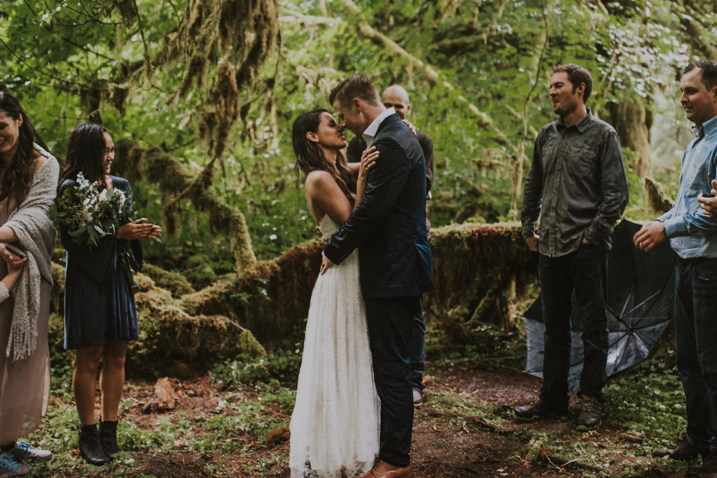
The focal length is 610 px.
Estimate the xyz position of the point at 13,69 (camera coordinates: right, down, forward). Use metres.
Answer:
(-3.63, -1.79, 6.48)

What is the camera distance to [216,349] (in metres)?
6.06

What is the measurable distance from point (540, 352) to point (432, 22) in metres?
6.04

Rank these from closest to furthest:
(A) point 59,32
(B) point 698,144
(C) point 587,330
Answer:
(B) point 698,144
(C) point 587,330
(A) point 59,32

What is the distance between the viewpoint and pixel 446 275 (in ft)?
20.7

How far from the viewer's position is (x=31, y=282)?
3.70 metres

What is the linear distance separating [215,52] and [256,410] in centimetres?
398

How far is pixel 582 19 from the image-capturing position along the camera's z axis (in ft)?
28.4

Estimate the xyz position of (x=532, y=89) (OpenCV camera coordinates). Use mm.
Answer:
(2551, -2198, 8816)

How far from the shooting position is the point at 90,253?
3.81 metres

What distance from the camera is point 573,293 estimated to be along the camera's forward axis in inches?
197

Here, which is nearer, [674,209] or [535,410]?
[674,209]

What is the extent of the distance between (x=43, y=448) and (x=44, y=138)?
14.6ft

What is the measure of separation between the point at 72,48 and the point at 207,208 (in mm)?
2251

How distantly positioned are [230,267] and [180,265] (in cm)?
94

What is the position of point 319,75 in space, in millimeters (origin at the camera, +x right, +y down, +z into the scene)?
(-618, -2646, 9760)

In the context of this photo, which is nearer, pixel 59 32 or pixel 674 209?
pixel 674 209

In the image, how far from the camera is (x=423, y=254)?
3504 mm

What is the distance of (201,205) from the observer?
6735 millimetres

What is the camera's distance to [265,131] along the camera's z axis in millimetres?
8793

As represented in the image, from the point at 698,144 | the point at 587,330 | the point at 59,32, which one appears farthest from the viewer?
the point at 59,32

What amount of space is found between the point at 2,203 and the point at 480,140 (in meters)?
6.97

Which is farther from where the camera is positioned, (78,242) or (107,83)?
(107,83)
